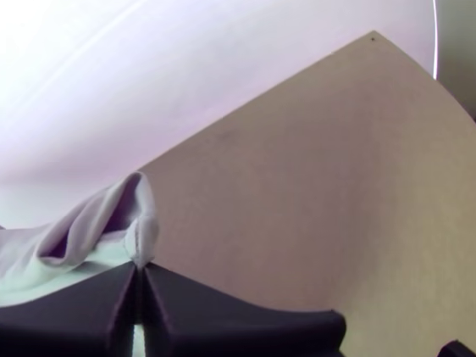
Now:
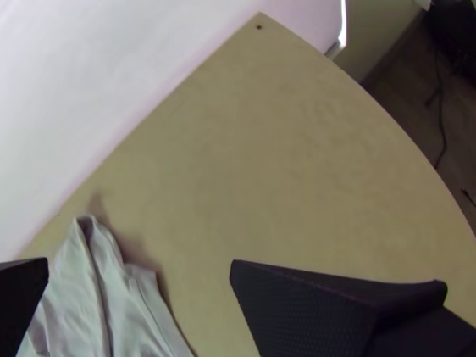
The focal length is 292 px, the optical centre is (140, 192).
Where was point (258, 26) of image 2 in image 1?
[372, 39]
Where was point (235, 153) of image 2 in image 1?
[349, 114]
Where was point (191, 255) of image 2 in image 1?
[305, 185]
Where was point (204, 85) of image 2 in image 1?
[328, 67]
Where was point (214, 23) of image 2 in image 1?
[338, 31]
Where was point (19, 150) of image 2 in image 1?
[168, 74]
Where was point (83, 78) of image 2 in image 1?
[239, 34]
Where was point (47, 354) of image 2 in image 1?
hidden
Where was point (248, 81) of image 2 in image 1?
[362, 70]
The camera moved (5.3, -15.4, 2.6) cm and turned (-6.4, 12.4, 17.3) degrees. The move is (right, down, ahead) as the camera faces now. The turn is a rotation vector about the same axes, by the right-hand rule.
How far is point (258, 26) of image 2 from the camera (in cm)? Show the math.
Match in image 1: (372, 39)
Lens distortion: too large to triangulate
Depth by eye: about 28.8 cm
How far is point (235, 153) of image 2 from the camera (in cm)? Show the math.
Match in image 1: (349, 114)
Lens distortion: too large to triangulate
Depth by eye: about 28.7 cm
